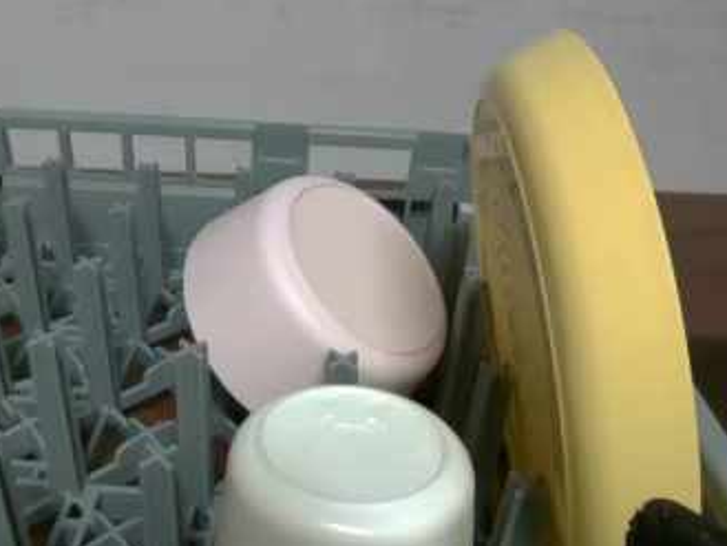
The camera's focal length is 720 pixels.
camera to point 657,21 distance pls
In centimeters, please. Somewhere near 58.5 centimeters.
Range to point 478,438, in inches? Point 478,438 sits about 10.6 inches away.
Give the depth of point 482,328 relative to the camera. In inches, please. 11.9 inches from the camera.
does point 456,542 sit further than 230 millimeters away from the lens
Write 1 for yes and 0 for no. 0
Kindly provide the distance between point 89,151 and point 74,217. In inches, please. Close to 7.1 inches.
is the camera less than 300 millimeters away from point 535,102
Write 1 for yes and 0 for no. 1
